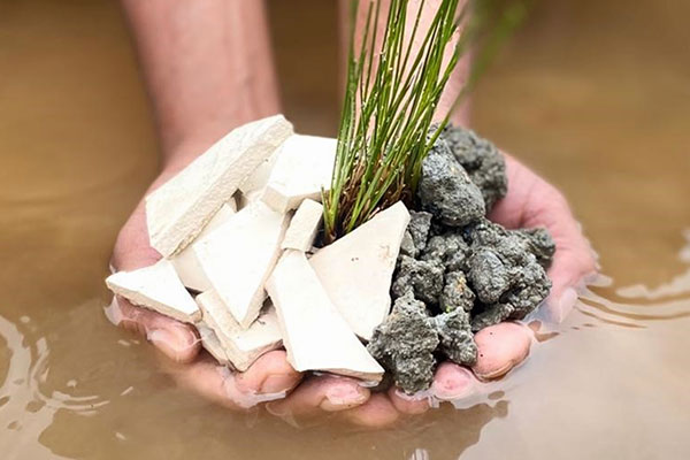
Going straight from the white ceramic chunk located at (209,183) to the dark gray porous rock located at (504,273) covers 11.8 centimetres.
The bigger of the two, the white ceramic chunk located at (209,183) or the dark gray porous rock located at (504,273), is the white ceramic chunk.
